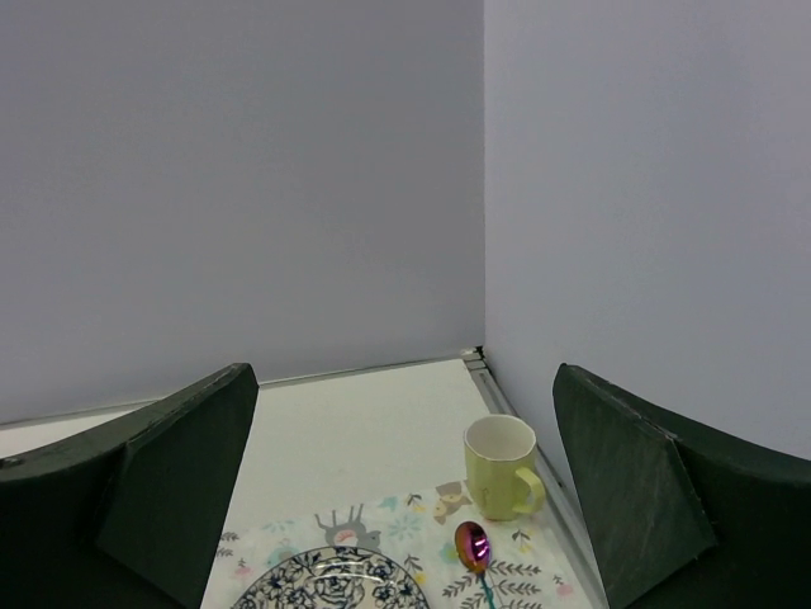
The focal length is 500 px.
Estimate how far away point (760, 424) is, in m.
0.35
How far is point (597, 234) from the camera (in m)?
0.53
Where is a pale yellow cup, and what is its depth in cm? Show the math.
Location: (504, 487)
Edges: (493, 415), (512, 518)
Size in pixels = sqrt((512 - 493)^2 + (518 - 415)^2) = 105 px
Physical size: about 12.4 cm
Distance = focal length * physical size / size in pixels = 500 * 12.4 / 105 = 59.0 cm
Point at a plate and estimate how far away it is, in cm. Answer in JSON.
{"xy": [342, 576], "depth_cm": 54.7}
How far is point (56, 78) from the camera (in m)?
0.68
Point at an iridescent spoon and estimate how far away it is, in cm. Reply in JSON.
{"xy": [472, 539], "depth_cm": 56.0}
